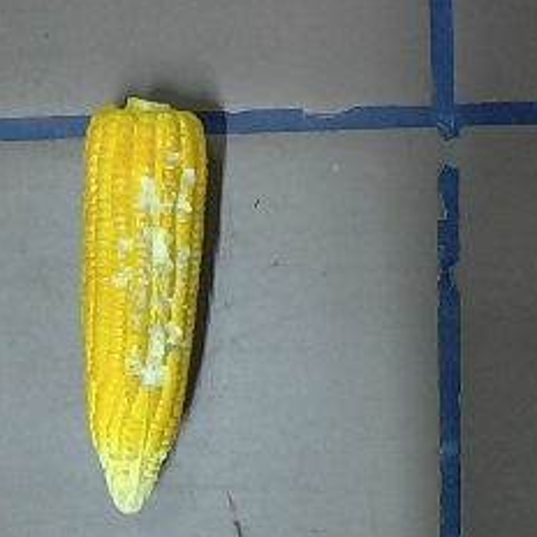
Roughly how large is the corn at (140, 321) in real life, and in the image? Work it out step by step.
True size ≈ 17.4 cm
Endpoints: (134, 510), (147, 103)
Size in pixels = √((147 − 134)² + (510 − 103)²) = 407 px
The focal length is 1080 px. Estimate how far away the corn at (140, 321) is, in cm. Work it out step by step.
Distance = focal length × true size / size in pixels = 1080 × 17.4 / 407 = 46.2 cm
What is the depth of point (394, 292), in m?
0.48
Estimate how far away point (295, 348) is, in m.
0.49
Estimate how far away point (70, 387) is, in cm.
49.7
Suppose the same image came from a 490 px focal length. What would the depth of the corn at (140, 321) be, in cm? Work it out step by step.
Distance = focal length × true size / size in pixels = 490 × 17.4 / 407 = 20.9 cm
